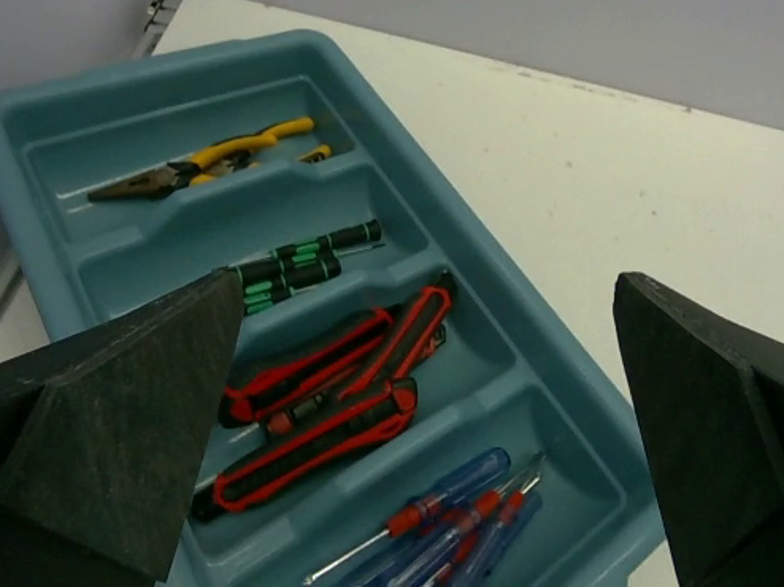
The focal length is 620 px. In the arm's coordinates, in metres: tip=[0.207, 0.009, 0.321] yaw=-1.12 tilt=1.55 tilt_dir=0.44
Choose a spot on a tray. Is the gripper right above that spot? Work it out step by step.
Tray: pixel (511, 381)
Going straight down, the gripper lands at: (322, 528)
Error right in the picture ≈ 0.127 m
Error up in the picture ≈ 0.107 m
Picture right, in the arm's axes = (cos(yaw), sin(yaw)) = (cos(-1.12), sin(-1.12)) = (0.436, -0.900)
Picture up, in the arm's axes = (-sin(yaw), cos(yaw)) = (0.900, 0.436)
Move = error right * picture right + error up * picture up = 0.127 * (0.436, -0.900) + 0.107 * (0.900, 0.436) = (0.152, -0.068) m
Goal = tip + move = (0.207, 0.009) + (0.152, -0.068) = (0.359, -0.059) m
Length of the move = sqrt(0.152^2 + (-0.068)^2) = 0.167 m
Lined up (within 0.02 m)? 0.167 >= 0.02, so no
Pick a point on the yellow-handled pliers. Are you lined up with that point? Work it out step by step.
Yellow-handled pliers: pixel (154, 183)
Going straight down, the gripper lands at: (322, 528)
Error right in the picture ≈ -0.170 m
Error up in the picture ≈ 0.263 m
Picture right, in the arm's axes = (cos(yaw), sin(yaw)) = (cos(-1.12), sin(-1.12)) = (0.436, -0.900)
Picture up, in the arm's axes = (-sin(yaw), cos(yaw)) = (0.900, 0.436)
Move = error right * picture right + error up * picture up = -0.170 * (0.436, -0.900) + 0.263 * (0.900, 0.436) = (0.163, 0.268) m
Goal = tip + move = (0.207, 0.009) + (0.163, 0.268) = (0.370, 0.277) m
Length of the move = sqrt(0.163^2 + 0.268^2) = 0.314 m
Lined up (within 0.02 m)? 0.314 >= 0.02, so no
